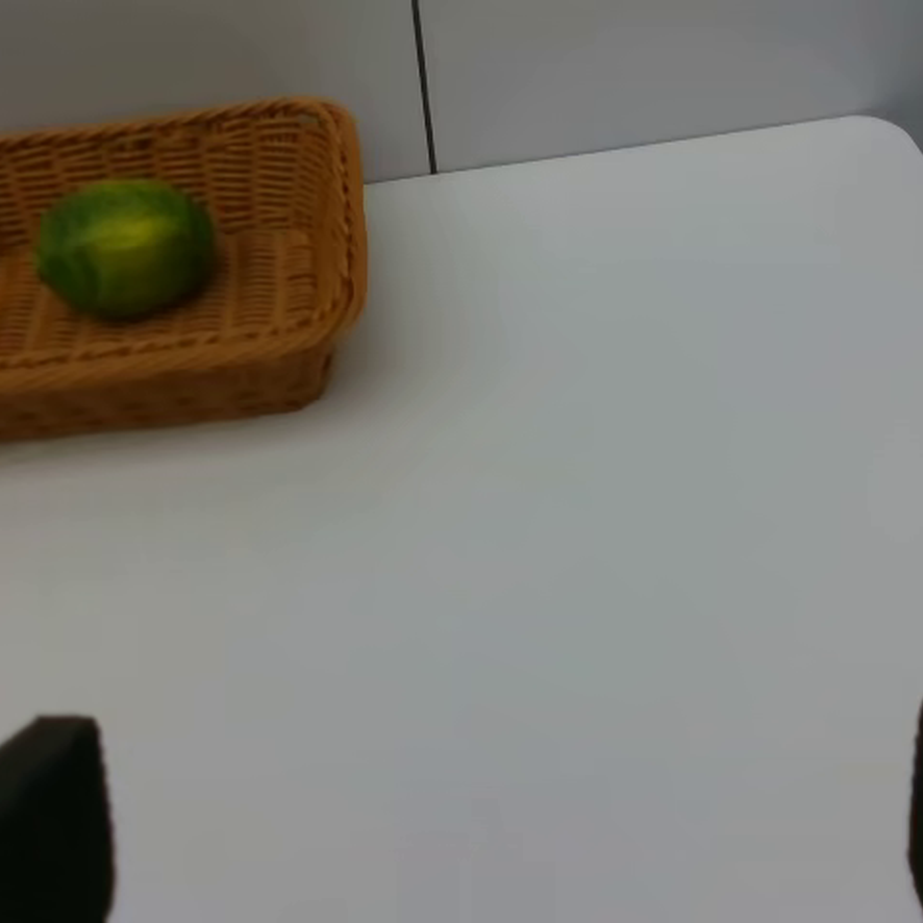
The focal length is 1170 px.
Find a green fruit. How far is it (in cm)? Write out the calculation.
Location: (127, 245)
Opposite edges: (37, 249), (214, 249)
Size in the image = 214 - 37 = 177 px
Real size ≈ 8.1 cm
Distance from the camera = focal length × real size / size in the image = 1170 × 8.1 / 177 = 53.5 cm
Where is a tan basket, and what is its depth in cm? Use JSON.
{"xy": [20, 366], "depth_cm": 49.4}
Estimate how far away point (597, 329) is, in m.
0.568
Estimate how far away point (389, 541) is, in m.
0.484
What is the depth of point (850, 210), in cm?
62.1
